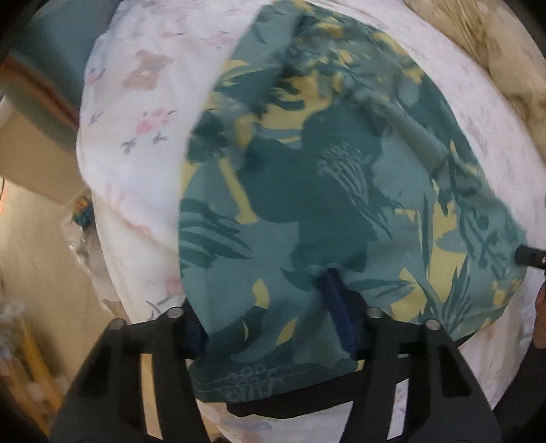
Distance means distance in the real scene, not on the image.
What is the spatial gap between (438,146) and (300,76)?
0.131 metres

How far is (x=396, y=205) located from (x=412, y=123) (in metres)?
0.074

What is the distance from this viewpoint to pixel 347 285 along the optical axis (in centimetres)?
11.3

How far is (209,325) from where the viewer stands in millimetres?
80

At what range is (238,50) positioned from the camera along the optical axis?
0.141 metres

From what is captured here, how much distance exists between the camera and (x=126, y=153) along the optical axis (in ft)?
0.423

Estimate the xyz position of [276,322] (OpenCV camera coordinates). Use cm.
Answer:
(0.1, 5.3, 9.8)

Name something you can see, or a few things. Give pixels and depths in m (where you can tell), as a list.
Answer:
- pants (307, 191): 0.127 m
- plastic bag (82, 232)
- cream blanket (485, 51)
- floral white bed sheet (137, 102): 0.142 m

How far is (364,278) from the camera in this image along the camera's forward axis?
0.378 feet

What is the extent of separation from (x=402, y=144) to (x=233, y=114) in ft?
0.430

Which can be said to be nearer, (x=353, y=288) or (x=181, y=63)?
(x=353, y=288)

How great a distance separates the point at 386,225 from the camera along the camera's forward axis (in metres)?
0.126

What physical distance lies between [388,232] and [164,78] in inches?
9.29

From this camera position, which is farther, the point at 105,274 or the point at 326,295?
the point at 105,274

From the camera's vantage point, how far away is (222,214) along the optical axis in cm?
10.8

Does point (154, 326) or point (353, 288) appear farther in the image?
point (353, 288)

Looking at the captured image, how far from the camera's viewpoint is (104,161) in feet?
0.408

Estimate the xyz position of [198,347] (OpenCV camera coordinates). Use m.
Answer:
(-0.029, 0.050, 0.067)
